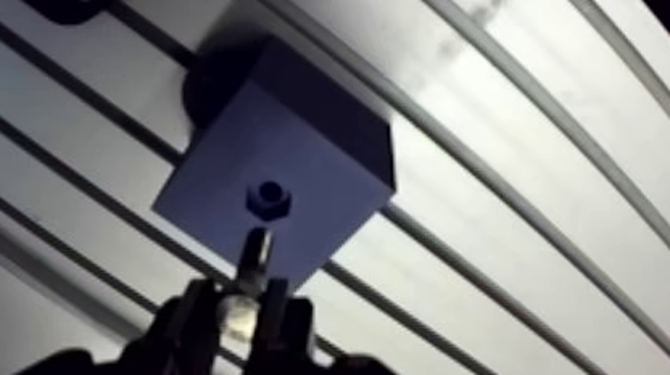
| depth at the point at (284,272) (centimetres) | 27 |
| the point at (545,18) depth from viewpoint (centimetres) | 28 |
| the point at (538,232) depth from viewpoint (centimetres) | 34 |
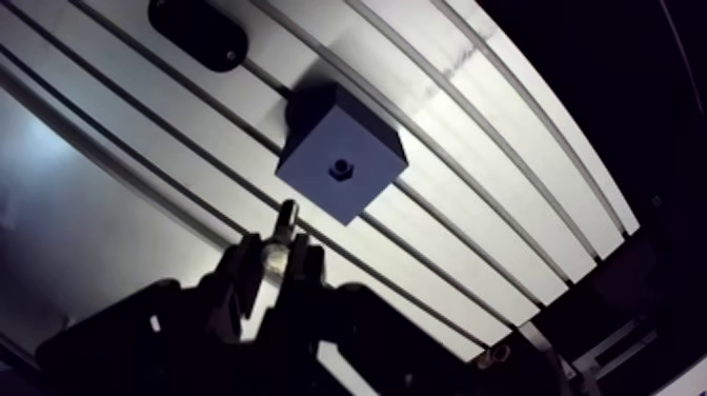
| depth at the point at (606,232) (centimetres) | 43 |
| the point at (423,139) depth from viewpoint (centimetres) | 38 |
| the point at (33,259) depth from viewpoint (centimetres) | 43 |
